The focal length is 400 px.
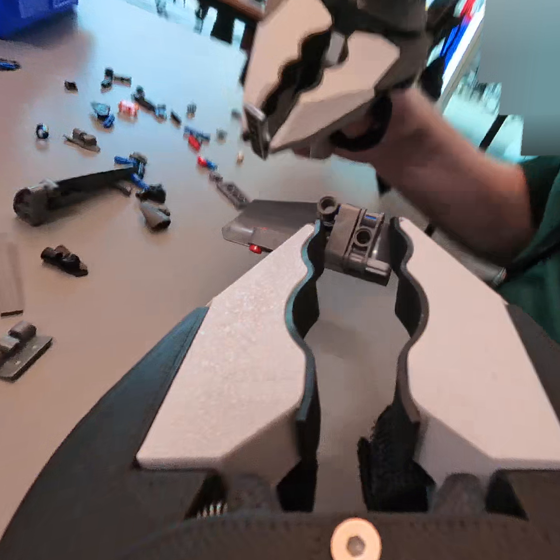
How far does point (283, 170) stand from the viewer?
1.363ft

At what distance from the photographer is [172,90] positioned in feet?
1.540

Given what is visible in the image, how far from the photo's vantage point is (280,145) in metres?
0.175

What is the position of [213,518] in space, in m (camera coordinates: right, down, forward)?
(-0.007, 0.030, 0.056)

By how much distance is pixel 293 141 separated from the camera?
0.177 metres

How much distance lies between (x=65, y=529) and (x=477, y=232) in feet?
1.265

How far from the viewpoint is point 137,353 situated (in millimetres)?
217

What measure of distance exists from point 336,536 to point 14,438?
0.163 meters

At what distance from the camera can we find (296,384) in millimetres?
76

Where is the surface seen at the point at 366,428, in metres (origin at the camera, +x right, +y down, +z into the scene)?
(0.050, 0.080, 0.218)

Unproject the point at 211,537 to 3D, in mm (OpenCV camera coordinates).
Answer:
(-7, 32, 54)

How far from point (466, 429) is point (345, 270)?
0.279 ft

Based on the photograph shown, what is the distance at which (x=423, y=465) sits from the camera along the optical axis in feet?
0.232

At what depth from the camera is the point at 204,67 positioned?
562 mm

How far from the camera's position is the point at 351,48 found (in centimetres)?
20.0
